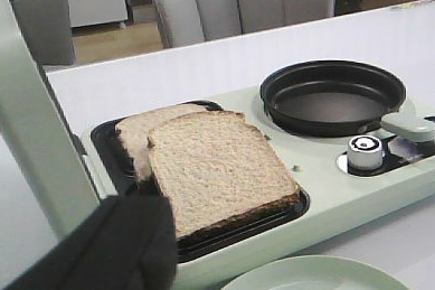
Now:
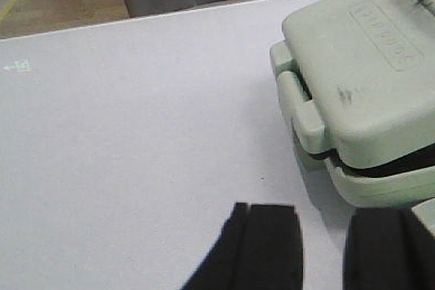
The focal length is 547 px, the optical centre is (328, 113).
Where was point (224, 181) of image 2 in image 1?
hidden
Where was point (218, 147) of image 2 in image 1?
[0, 248]
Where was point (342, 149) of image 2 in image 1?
hidden
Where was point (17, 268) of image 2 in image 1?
out of view
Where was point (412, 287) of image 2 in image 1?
on the gripper
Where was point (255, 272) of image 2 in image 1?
on the gripper
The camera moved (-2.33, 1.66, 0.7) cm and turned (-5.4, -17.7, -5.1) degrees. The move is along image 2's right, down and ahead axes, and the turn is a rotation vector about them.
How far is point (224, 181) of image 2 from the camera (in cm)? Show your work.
In image 1: hidden, so can't triangulate
Estimated depth ≈ 52.0 cm
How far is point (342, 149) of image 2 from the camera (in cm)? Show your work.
In image 1: hidden, so can't triangulate
Estimated depth ≈ 40.8 cm
